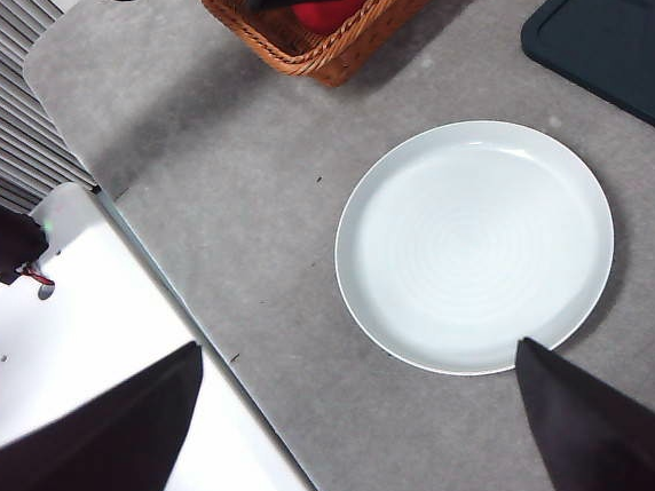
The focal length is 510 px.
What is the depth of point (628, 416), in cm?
8.5
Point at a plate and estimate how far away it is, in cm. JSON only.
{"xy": [473, 239], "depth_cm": 36.5}
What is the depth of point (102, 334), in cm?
44.7
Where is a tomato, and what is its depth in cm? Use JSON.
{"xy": [323, 16], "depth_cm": 46.0}
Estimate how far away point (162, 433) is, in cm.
10.1
